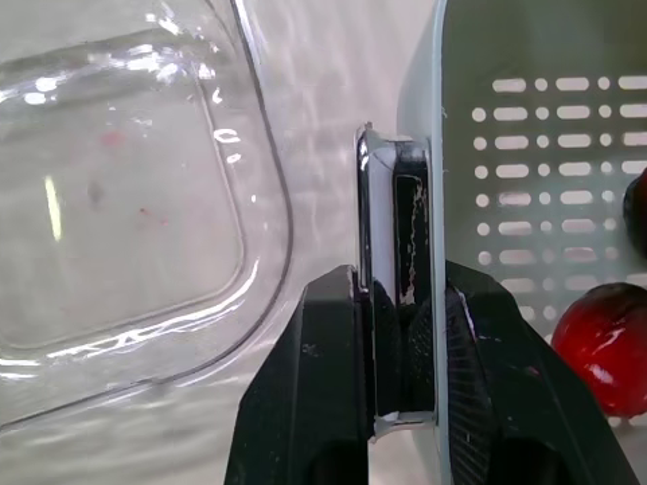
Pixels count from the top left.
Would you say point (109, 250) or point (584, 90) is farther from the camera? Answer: point (109, 250)
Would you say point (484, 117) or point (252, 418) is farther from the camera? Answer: point (484, 117)
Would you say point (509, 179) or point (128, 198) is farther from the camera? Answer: point (128, 198)
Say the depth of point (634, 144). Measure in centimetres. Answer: 13.0
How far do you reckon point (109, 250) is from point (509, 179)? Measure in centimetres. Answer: 15.4
